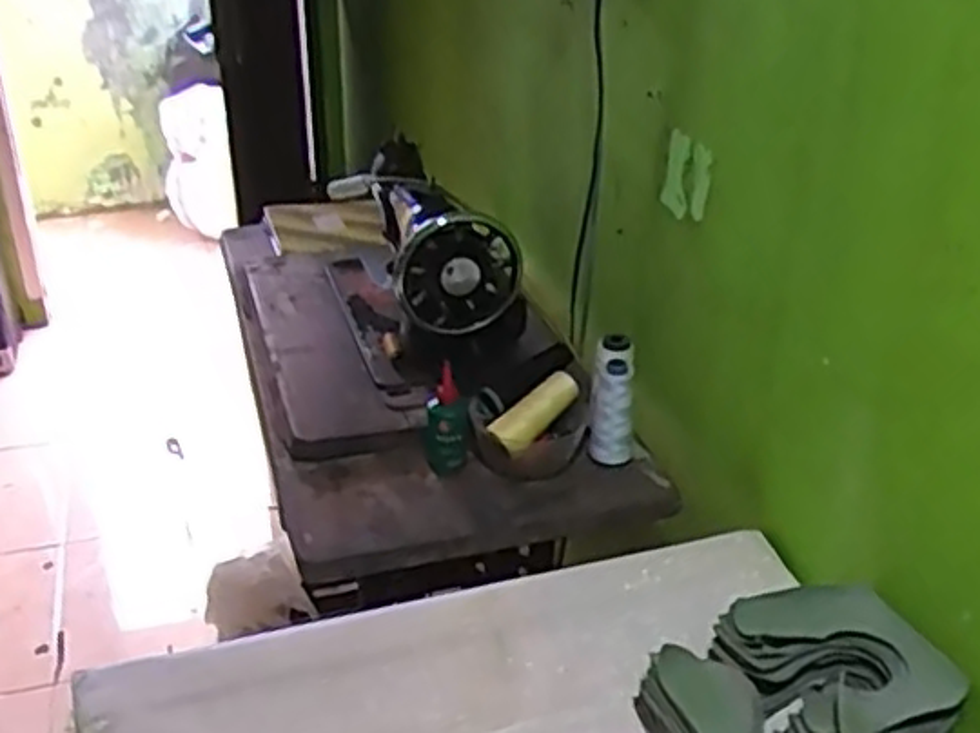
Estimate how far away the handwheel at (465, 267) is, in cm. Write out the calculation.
Opposite edges: (393, 273), (522, 273)
True size ~ 13.8 cm
Apparent size = 522 - 393 = 129 px
Focal length ~ 1030 px
Distance = focal length * true size / apparent size = 1030 * 13.8 / 129 = 110.2 cm
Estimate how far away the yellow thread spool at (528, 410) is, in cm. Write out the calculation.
Opposite edges: (499, 443), (576, 381)
True size ~ 10.2 cm
Apparent size = sqrt((576 - 499)**2 + (443 - 381)**2) = 99 px
Distance = focal length * true size / apparent size = 1030 * 10.2 / 99 = 106.1 cm
